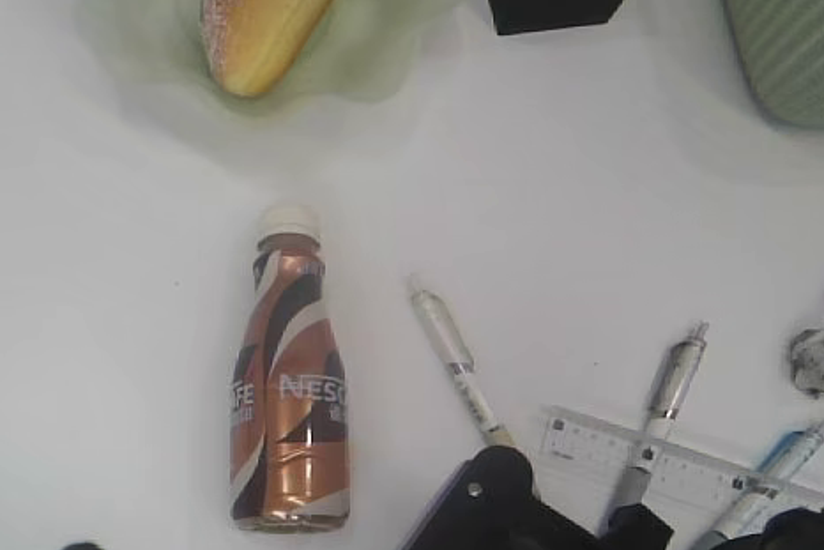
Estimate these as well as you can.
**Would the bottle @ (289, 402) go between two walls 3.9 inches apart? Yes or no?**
Yes.

